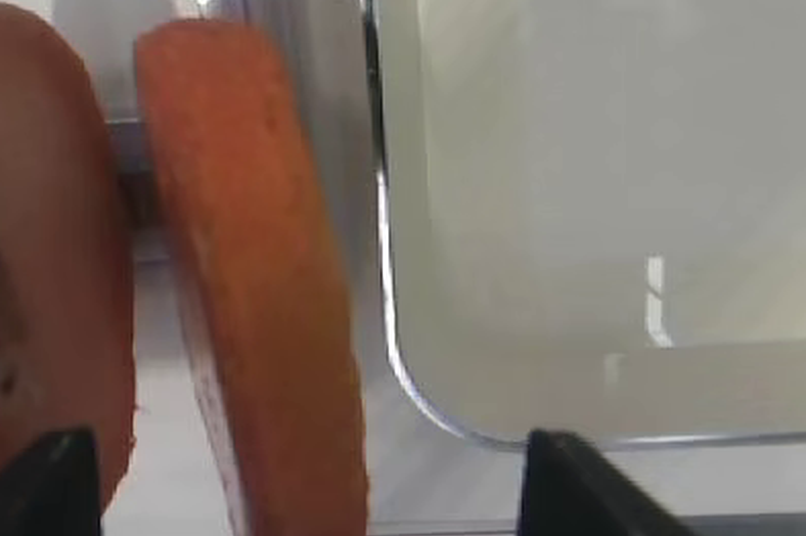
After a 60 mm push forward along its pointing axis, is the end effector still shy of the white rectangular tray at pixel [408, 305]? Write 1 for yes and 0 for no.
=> 1
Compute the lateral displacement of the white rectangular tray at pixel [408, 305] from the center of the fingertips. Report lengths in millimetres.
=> Right by 23 mm.
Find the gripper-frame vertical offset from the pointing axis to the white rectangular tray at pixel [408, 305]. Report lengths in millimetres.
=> Down by 24 mm.
